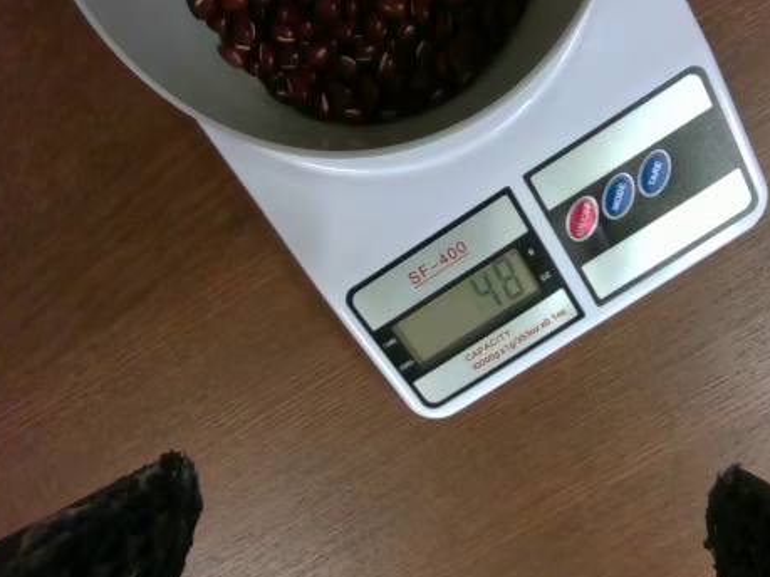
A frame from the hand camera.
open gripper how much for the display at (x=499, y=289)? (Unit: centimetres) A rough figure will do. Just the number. 2
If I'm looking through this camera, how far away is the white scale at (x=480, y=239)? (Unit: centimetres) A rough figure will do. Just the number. 19
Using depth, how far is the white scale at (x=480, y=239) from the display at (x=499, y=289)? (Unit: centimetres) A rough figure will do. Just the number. 2
